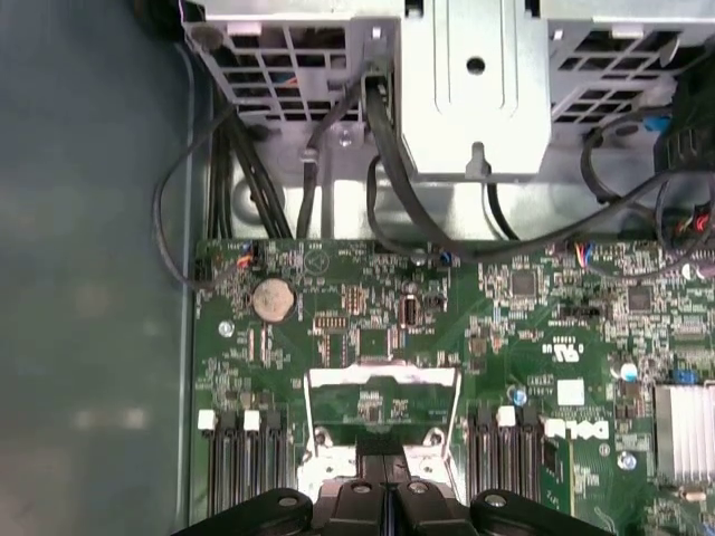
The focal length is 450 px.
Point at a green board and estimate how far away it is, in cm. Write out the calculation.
Location: (544, 329)
Opposite edges: (193, 379), (652, 392)
Span in pixels = sqrt((652 - 193)^2 + (392 - 379)^2) = 459 px
Physical span: about 22.5 cm
Distance from the camera = focal length * physical span / span in pixels = 450 * 22.5 / 459 = 22.1 cm
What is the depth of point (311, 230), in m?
0.236
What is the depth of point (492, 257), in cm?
20.8
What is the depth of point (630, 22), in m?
0.148
